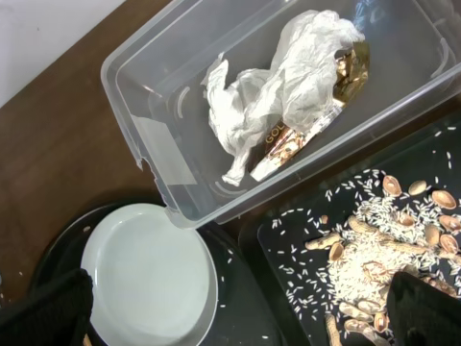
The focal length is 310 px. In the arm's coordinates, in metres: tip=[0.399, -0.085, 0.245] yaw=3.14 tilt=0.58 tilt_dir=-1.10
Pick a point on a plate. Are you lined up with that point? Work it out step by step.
Plate: pixel (146, 260)
Where the gripper would land: (307, 224)
Offset right in the image ≈ -0.196 m
Offset up in the image ≈ -0.051 m
Image right, in the arm's axes = (cos(yaw), sin(yaw)) = (cos(3.14), sin(3.14)) = (-1.000, 0.002)
Image up, in the arm's axes = (-sin(yaw), cos(yaw)) = (-0.002, -1.000)
Move = offset right × image right + offset up × image up = -0.196 × (-1.000, 0.002) + (-0.051) × (-0.002, -1.000) = (0.196, 0.051) m
Target = tip + move = (0.399, -0.085) + (0.196, 0.051) = (0.595, -0.034) m
Distance to move = √(0.196² + 0.051²) = 0.203 m
Lined up (within 0.02 m)? 0.203 ≥ 0.02, so no
